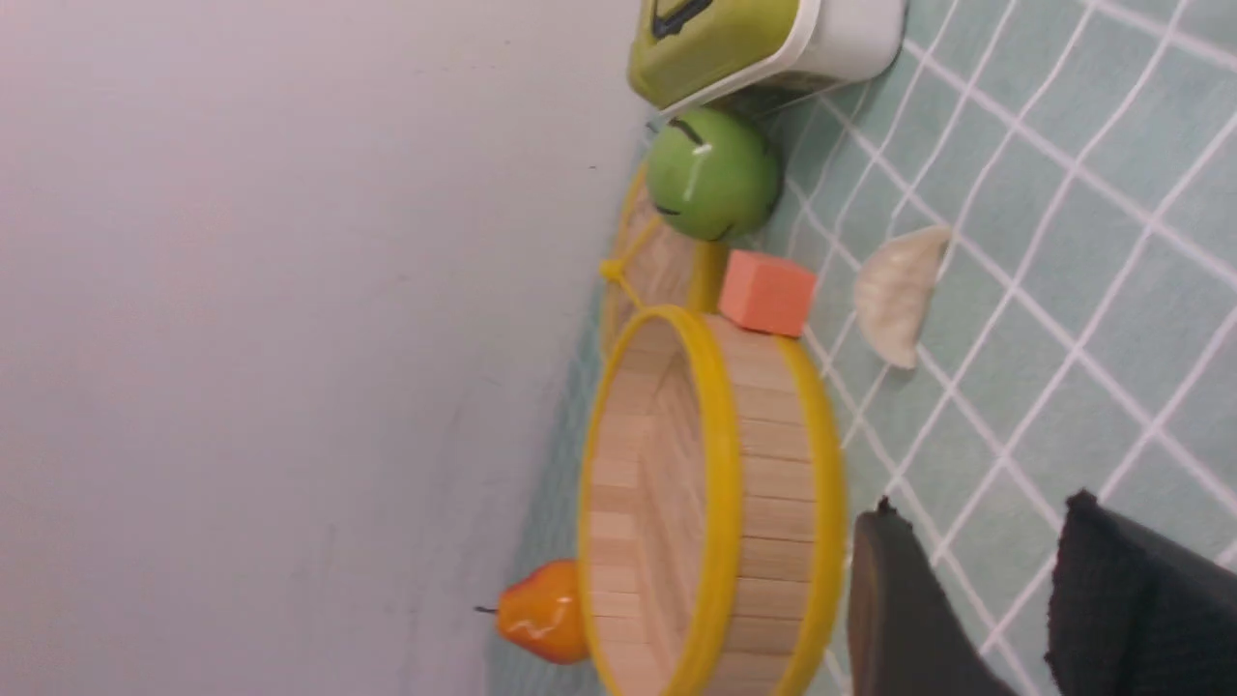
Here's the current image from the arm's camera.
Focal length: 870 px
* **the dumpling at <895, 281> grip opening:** 0.030 m
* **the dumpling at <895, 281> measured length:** 0.050 m
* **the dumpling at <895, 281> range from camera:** 0.358 m
